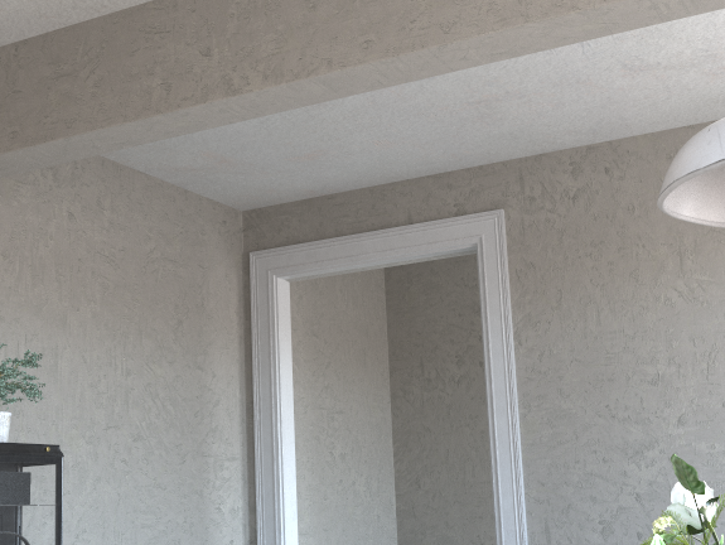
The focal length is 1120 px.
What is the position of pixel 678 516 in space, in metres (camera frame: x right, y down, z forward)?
(0.35, 0.27, 1.23)

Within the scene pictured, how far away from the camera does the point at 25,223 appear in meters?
6.20

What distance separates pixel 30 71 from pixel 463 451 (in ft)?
18.4

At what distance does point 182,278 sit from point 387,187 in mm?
1528

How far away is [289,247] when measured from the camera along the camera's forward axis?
313 inches

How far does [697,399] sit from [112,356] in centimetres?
347

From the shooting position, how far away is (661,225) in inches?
266

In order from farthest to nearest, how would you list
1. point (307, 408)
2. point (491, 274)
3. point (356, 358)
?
point (356, 358), point (307, 408), point (491, 274)

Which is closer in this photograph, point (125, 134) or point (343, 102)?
point (125, 134)

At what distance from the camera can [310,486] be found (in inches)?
337

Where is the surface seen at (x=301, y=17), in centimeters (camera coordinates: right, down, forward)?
(-24, -102, 450)

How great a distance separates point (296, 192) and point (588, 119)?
218cm

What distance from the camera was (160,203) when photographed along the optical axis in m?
7.35

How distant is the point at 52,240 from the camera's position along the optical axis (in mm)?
6375

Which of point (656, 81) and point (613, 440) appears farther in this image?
point (613, 440)

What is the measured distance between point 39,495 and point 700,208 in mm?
4216

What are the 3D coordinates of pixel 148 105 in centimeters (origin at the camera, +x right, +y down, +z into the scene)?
(-92, -71, 480)

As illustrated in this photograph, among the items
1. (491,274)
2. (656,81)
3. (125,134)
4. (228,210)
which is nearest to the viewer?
(125,134)

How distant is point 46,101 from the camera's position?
5.08 m

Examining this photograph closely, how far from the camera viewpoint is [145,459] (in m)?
6.83

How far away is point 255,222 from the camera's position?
8150mm

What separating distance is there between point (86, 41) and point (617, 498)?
396 centimetres
